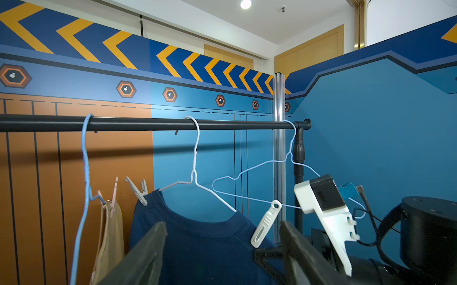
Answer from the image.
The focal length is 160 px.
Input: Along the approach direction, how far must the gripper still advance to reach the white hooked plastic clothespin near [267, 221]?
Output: approx. 95 millimetres
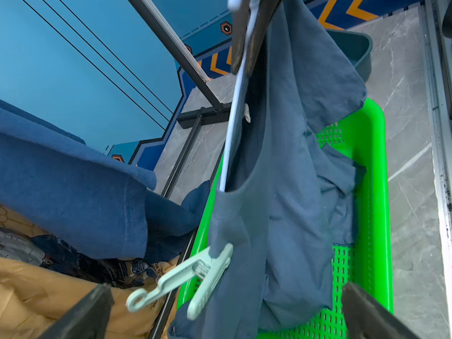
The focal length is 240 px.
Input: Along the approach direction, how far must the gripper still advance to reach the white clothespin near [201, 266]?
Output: approx. 62 millimetres
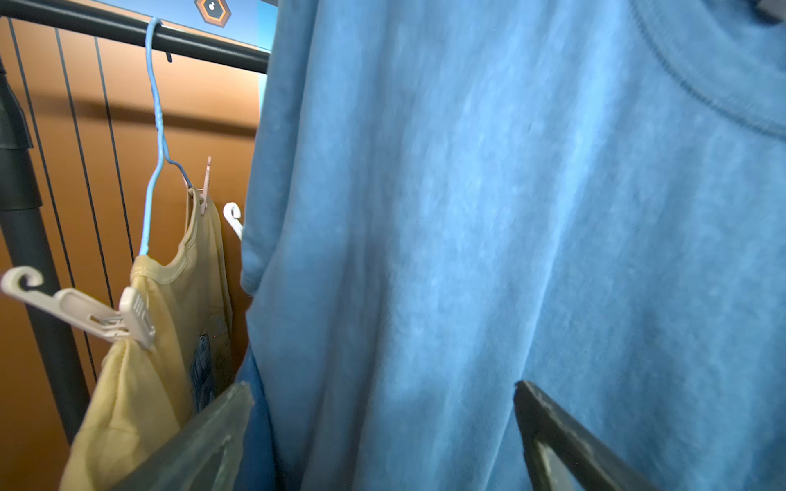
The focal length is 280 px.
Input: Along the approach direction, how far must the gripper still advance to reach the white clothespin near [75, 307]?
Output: approx. 50 millimetres
